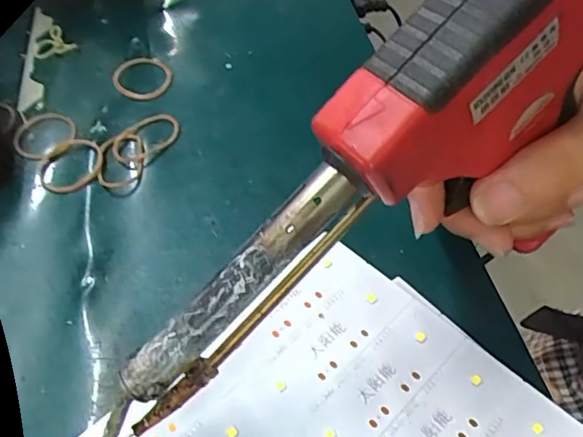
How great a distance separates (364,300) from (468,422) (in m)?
0.055

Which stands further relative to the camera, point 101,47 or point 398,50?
point 101,47

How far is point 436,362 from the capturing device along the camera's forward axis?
193 mm

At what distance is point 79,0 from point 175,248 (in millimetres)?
207

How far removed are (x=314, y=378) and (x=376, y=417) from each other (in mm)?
24

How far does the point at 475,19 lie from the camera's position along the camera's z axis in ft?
0.452

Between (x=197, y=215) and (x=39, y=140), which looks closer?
(x=197, y=215)

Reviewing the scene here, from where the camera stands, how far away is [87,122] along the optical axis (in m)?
0.289

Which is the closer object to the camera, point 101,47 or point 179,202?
point 179,202

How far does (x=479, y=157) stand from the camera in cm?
16.9

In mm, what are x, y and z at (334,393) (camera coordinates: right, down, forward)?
(15, 59, 188)

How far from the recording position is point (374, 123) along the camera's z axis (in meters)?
0.140

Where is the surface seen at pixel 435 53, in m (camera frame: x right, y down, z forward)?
(0.036, -0.041, 0.139)

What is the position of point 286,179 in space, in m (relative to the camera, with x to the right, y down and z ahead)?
(-0.002, -0.019, 0.271)

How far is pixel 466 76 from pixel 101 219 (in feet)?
0.566

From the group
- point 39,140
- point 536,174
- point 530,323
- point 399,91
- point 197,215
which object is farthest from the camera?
point 530,323

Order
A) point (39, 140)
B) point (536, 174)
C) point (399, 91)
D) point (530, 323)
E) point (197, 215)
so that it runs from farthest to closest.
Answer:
point (530, 323) → point (39, 140) → point (197, 215) → point (536, 174) → point (399, 91)

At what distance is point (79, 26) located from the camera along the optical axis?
1.132 feet

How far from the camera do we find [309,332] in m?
0.201

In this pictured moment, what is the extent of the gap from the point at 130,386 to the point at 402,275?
4.59 inches

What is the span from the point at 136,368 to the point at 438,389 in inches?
3.95

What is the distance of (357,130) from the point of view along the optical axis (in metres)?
0.141

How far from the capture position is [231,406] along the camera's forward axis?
0.609 feet
